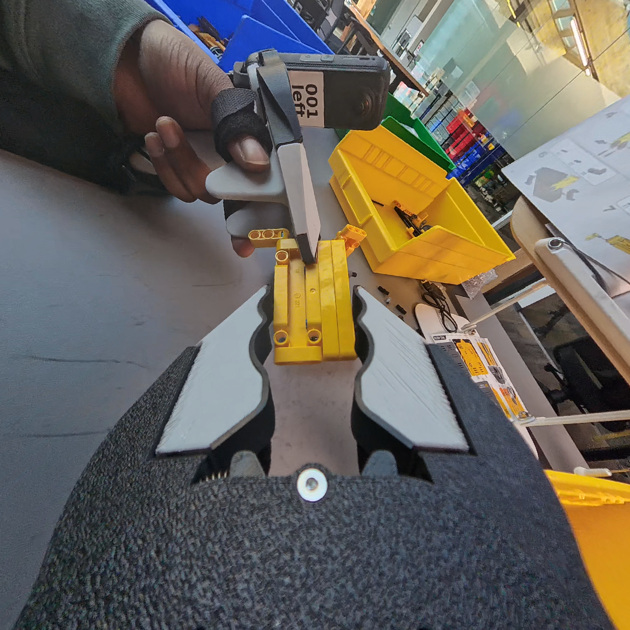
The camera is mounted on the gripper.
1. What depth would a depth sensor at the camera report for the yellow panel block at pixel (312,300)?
Roughly 13.8 centimeters from the viewpoint.
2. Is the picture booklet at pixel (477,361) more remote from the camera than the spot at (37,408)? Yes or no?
Yes
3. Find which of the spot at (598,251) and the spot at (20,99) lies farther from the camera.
The spot at (598,251) lies farther out.
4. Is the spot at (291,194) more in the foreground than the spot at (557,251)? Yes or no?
Yes
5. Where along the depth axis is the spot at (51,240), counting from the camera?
Roughly 16.4 centimeters.
